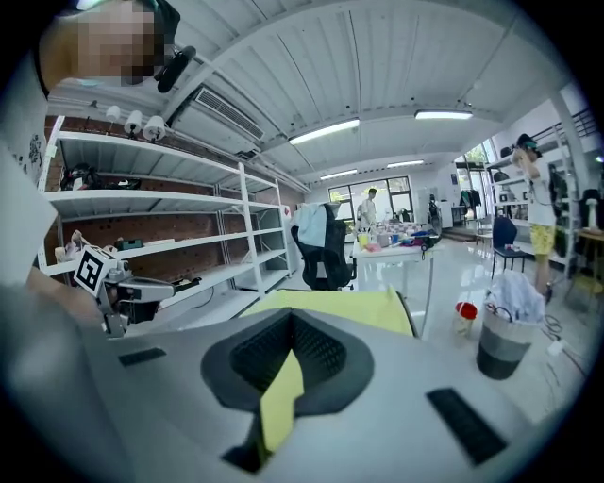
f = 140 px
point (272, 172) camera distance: 3.30 m.
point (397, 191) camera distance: 4.55 m.
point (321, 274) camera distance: 1.29 m.
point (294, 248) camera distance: 3.23 m.
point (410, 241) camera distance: 0.75 m.
